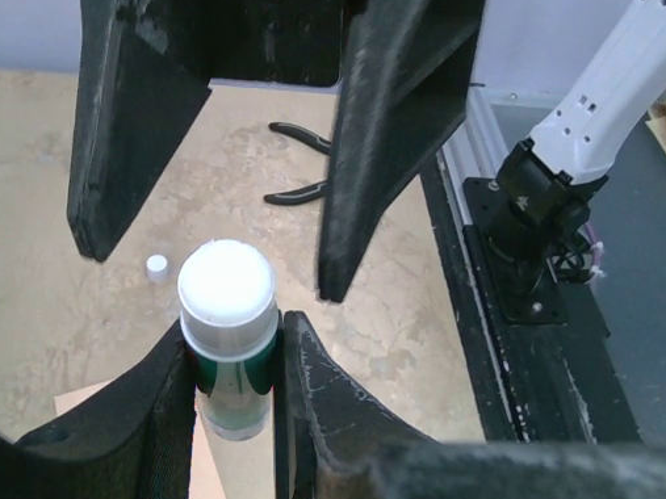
Q: From this vantage point, how far off is the surface at 526,222? A rough figure will do. Reply in plain English.
A: The surface at 526,222 has a depth from the camera of 60 centimetres.
Q: Can you measure the surface at 526,222 to the surface at 99,164? A rough figure will do. Reply in plain English.
A: The actual distance between the surface at 526,222 and the surface at 99,164 is close to 55 centimetres.
Q: I want to know how far the surface at 635,435 is from the camera. A rough figure will do. Reply in plain English.
A: The distance between the lens and the surface at 635,435 is 55 centimetres.
Q: How far away does the surface at 350,336 sit from the point where this was shot? A rough figure will do. Reply in plain English.
A: The distance from the camera to the surface at 350,336 comes out to 56 centimetres.
Q: the depth at the surface at 440,122? A rough figure will do. Reply in plain English.
A: The range from the camera to the surface at 440,122 is 15 centimetres.
Q: Please tell me the depth of the surface at 501,183 as seen from the camera. A rough figure will do. Reply in plain English.
A: The depth of the surface at 501,183 is 59 centimetres.
